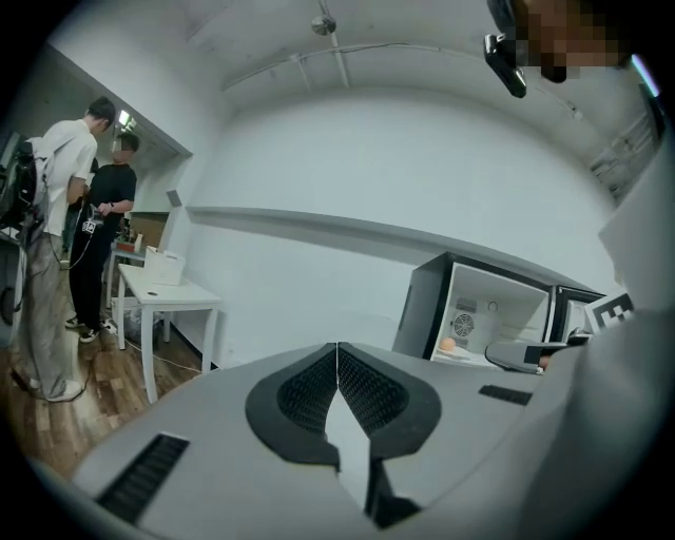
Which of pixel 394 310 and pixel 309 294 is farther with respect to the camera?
pixel 309 294

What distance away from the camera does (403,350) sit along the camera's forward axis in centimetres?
46.6

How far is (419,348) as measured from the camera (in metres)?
0.352

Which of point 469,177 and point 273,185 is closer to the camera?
point 469,177

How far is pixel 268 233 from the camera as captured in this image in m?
1.162

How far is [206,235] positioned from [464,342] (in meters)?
2.110

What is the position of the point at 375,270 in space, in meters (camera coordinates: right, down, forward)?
(0.238, 0.019, 0.933)

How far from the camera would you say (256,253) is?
115.7 cm

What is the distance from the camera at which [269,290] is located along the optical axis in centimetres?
107.5

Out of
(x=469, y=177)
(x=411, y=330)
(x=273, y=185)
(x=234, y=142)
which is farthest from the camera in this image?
(x=234, y=142)

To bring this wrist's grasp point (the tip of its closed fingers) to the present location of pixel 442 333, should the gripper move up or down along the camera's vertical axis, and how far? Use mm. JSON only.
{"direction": "down", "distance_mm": 185}

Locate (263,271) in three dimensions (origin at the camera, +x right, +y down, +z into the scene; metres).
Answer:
(-0.537, 0.031, 1.115)

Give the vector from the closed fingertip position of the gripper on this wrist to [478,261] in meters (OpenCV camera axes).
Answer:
(0.346, -0.069, 0.210)

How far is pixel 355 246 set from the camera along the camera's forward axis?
98.6 cm

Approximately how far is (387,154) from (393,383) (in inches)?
46.08

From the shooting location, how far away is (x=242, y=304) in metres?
1.115

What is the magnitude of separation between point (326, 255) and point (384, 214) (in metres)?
0.436

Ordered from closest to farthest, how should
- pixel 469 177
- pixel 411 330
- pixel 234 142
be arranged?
1. pixel 411 330
2. pixel 469 177
3. pixel 234 142

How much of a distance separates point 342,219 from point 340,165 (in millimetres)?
391

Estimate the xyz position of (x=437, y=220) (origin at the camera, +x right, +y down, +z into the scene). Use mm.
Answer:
(535, -246, 746)

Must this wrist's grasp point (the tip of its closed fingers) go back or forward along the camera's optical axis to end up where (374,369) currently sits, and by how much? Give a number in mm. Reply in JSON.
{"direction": "back", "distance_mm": 38}

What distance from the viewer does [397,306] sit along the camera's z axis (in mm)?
872

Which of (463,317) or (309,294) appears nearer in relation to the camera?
(463,317)

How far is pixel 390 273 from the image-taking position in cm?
91.0

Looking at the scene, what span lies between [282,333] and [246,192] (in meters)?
1.109

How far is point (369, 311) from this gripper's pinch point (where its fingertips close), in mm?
839

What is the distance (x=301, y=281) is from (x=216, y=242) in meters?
0.998
